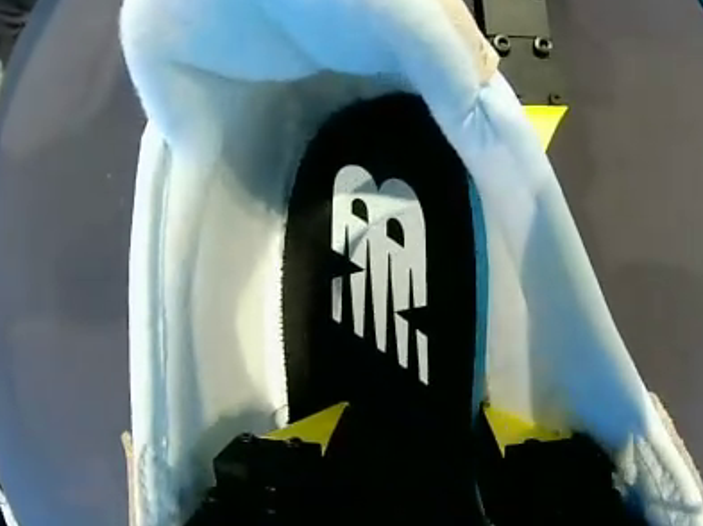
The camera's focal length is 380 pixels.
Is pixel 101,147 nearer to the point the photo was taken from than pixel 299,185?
nope
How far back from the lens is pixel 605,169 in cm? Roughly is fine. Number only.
13
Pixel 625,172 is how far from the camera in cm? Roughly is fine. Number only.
12
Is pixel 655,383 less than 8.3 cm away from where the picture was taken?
nope
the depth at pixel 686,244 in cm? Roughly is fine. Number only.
11
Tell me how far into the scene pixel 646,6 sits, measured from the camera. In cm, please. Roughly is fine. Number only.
12
